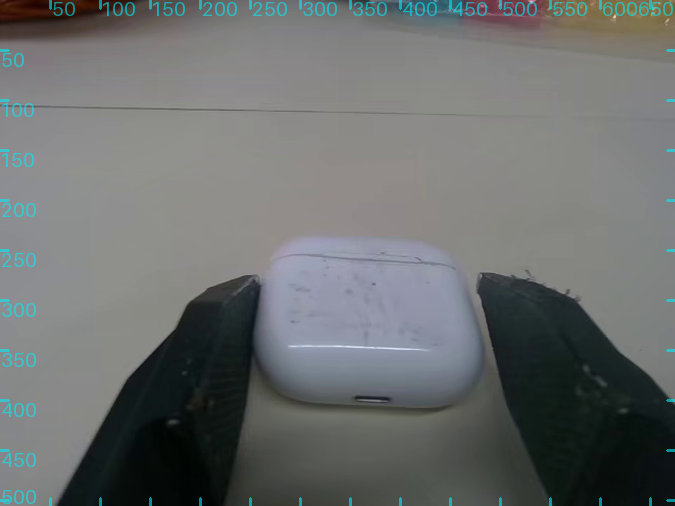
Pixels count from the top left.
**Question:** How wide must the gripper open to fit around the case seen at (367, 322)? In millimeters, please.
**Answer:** around 49 mm

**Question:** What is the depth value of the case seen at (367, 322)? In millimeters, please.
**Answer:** around 89 mm

